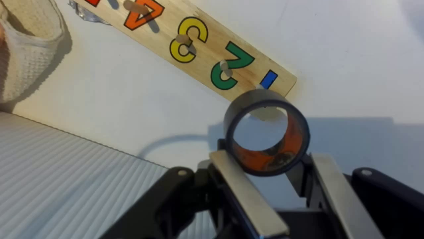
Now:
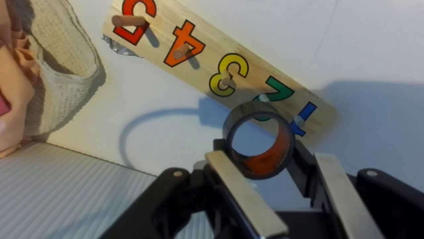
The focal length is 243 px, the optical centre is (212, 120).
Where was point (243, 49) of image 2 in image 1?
[202, 12]
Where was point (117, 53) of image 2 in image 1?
[83, 19]
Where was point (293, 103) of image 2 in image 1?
[254, 70]
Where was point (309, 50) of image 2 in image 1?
[267, 17]
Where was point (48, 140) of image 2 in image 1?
[14, 111]
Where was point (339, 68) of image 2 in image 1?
[298, 36]
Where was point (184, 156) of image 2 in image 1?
[150, 129]
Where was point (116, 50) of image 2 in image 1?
[82, 16]
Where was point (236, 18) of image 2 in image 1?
out of view
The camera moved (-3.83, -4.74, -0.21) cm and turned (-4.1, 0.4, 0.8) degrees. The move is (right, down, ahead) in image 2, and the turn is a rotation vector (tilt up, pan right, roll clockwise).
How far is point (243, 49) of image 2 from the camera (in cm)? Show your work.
In image 1: (202, 12)
Lens distortion: small
Corrected for the turn = (202, 12) rotated by (4.1, -0.4, -0.8) degrees = (198, -9)
Shift in y = -9 - 49 = -58 px
Pixels from centre = -9 - 120 = -129 px
Depth = (focal length * move down - pixels from centre * move ahead) / shift = (243 * (-4.74) - (-129) * (-0.21)) / (-58) = (-1151.82 - 27.09) / (-58) = -1178.91 / (-58) = 20.3 cm
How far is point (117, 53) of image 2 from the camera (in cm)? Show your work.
In image 1: (83, 19)
Lens distortion: small
Corrected for the turn = (83, 19) rotated by (4.1, -0.4, -0.8) degrees = (75, -1)
Shift in y = -1 - 53 = -54 px
Pixels from centre = -1 - 120 = -121 px
Depth = (focal length * move down - pixels from centre * move ahead) / shift = (243 * (-4.74) - (-121) * (-0.21)) / (-54) = (-1151.82 - 25.41) / (-54) = -1177.23 / (-54) = 21.8 cm
